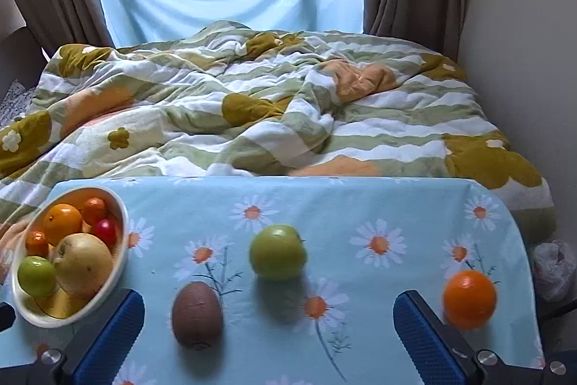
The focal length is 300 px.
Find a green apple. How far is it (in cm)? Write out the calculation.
Position in the image: (278, 253)
Endpoints: (249, 253), (306, 253)
Size in pixels = 306 - 249 = 57 px
Physical size ≈ 5.3 cm
Depth = focal length · physical size / size in pixels = 300 · 5.3 / 57 = 27.9 cm
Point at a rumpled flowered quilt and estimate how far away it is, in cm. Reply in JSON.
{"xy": [256, 111], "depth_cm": 71.3}
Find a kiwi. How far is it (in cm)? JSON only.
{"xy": [198, 315], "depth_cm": 24.5}
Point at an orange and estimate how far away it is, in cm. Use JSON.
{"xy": [469, 299], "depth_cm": 21.6}
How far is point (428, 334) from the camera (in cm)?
8.0
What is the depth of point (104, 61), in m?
0.844
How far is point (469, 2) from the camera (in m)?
0.778
